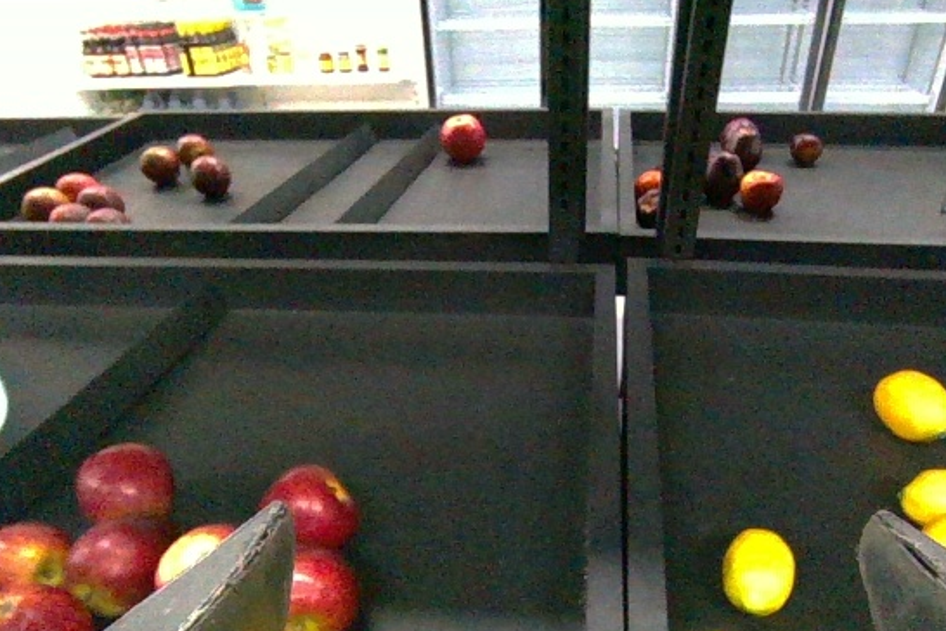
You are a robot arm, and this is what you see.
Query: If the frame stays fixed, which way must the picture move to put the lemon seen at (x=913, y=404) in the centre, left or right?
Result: left
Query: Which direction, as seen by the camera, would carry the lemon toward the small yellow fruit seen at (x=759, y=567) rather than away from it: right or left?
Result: left
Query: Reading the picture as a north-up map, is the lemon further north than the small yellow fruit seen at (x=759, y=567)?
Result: yes
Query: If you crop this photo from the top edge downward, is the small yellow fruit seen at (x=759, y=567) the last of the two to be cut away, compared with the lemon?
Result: yes
